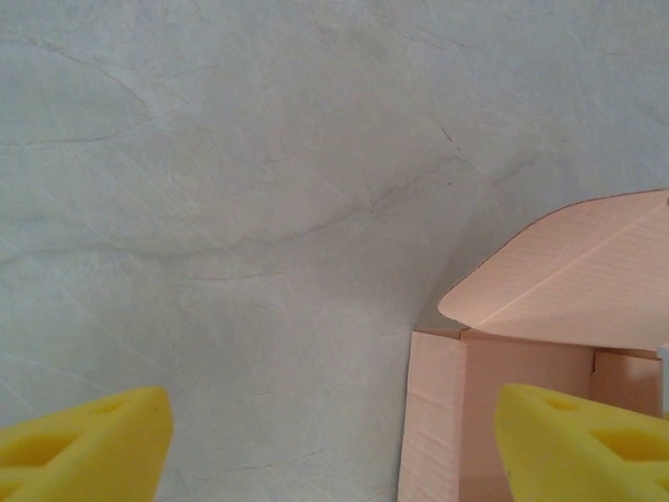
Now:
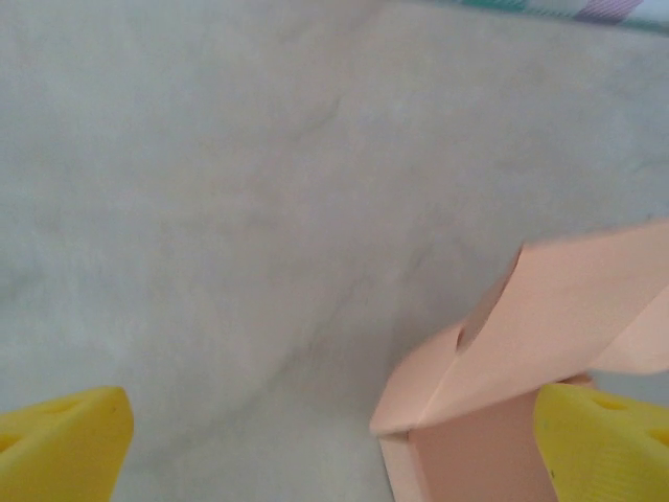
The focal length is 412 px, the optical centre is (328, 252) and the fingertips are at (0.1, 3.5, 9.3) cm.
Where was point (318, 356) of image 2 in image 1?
[380, 219]
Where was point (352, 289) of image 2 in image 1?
[439, 164]
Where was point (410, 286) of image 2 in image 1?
[499, 189]
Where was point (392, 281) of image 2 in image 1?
[482, 175]
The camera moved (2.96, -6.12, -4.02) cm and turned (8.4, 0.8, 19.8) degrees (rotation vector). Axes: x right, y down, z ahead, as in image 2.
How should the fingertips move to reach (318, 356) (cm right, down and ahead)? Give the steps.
Same point in image 1: (380, 219)
Lens distortion: small
Without the rotation = (380, 219) rotated by (-8.4, -0.8, -19.8) degrees = (370, 264)
Disparity in y = 264 - 356 = -92 px
Pixels from centre = 264 - 252 = 12 px
Depth = (focal length * move down - pixels from centre * move ahead) / disparity = (412 * (-6.12) - 12 * (-4.02)) / (-92) = (-2521.44 - (-48.24)) / (-92) = -2473.2 / (-92) = 26.9 cm
Right of the camera = (x - centre x) * depth / focal length = (318 - 328) * 26.9 / 412 = -0.7 cm
Down from the camera = (y - centre y) * depth / focal length = (356 - 252) * 26.9 / 412 = 6.8 cm
Offset = (right, down, depth) - fingertips = (-0.7, 6.8, 26.9) - (0.1, 3.5, 9.3) = (-0.8, 3.3, 17.6) cm
Between the fingers? no
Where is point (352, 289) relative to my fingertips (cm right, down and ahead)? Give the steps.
Same point in image 1: (439, 164)
Lens distortion: small
Without the rotation = (439, 164) rotated by (-8.4, -0.8, -19.8) degrees = (405, 194)
Disparity in y = 194 - 289 = -95 px
Pixels from centre = 194 - 252 = -58 px
Depth = (focal length * move down - pixels from centre * move ahead) / disparity = (412 * (-6.12) - (-58) * (-4.02)) / (-95) = (-2521.44 - 233.16) / (-95) = -2754.6 / (-95) = 29.0 cm
Right of the camera = (x - centre x) * depth / focal length = (352 - 328) * 29.0 / 412 = 1.7 cm
Down from the camera = (y - centre y) * depth / focal length = (289 - 252) * 29.0 / 412 = 2.6 cm
Offset = (right, down, depth) - fingertips = (1.7, 2.6, 29.0) - (0.1, 3.5, 9.3) = (1.6, -0.9, 19.7) cm
Between the fingers? no
